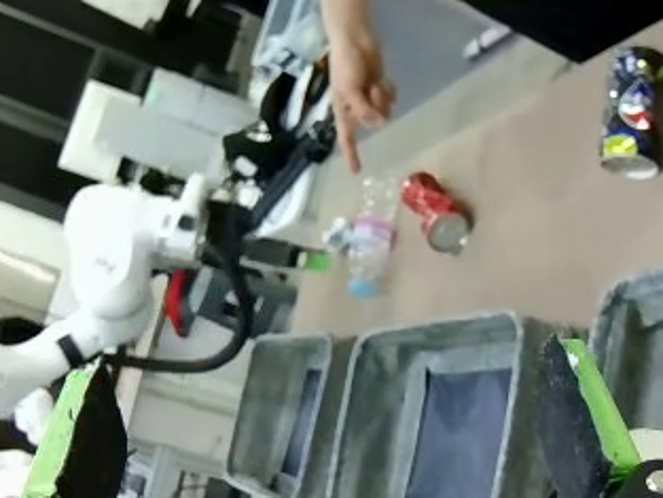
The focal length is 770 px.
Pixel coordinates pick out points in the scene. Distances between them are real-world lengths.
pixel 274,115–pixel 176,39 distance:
381 centimetres.
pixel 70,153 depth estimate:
448 centimetres.
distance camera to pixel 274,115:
200 centimetres.
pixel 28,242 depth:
545 centimetres.
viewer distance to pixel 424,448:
82 centimetres.
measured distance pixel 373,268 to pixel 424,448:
33 centimetres.
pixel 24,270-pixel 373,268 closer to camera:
Pixel 373,268.
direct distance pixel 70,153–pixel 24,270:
152 centimetres.
